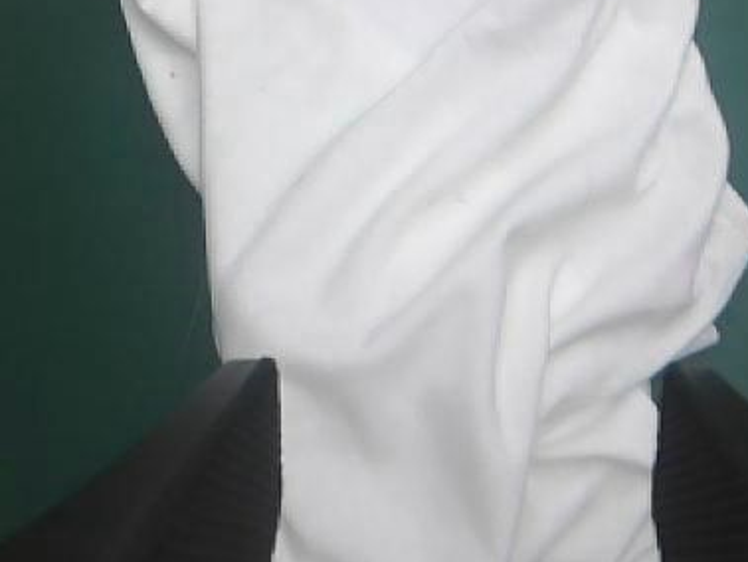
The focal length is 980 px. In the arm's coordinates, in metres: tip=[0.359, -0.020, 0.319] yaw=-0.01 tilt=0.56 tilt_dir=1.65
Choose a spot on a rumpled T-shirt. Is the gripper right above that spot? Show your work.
Rumpled T-shirt: at (442, 143)
Spot straight below the gripper: (492, 394)
Gap right in the image: about -0.018 m
Gap up in the image: about 0.088 m
Image right, in the arm's axes = (cos(yaw), sin(yaw)) = (cos(-0.01), sin(-0.01)) = (1.000, -0.010)
Image up, in the arm's axes = (-sin(yaw), cos(yaw)) = (0.010, 1.000)
Move = gap right * image right + gap up * image up = -0.018 * (1.000, -0.010) + 0.088 * (0.010, 1.000) = (-0.017, 0.088) m
Target = tip + move = (0.359, -0.020) + (-0.017, 0.088) = (0.342, 0.068) m
Length of the move = sqrt((-0.017)^2 + 0.088^2) = 0.090 m
Lined up (within 0.02 m)? 0.090 >= 0.02, so no
